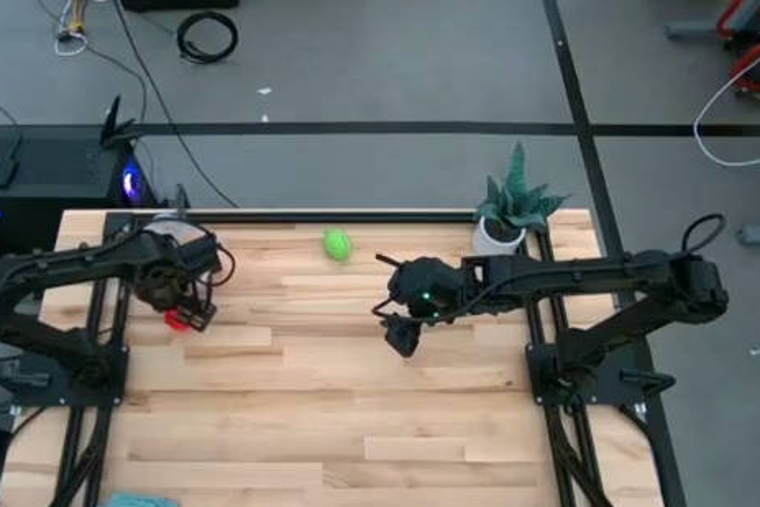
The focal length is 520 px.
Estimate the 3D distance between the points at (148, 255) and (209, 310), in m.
0.20
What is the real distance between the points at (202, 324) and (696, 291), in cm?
75.0
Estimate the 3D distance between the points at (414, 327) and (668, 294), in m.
0.35
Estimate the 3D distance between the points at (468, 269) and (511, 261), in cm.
5.9
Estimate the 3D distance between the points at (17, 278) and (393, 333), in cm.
53.5
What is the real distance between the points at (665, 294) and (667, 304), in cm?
1.7
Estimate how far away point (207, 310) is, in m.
0.95
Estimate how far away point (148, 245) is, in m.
0.79
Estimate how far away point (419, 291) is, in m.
0.74
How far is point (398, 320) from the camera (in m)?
0.84
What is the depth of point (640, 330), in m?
0.79
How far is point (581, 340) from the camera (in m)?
0.89
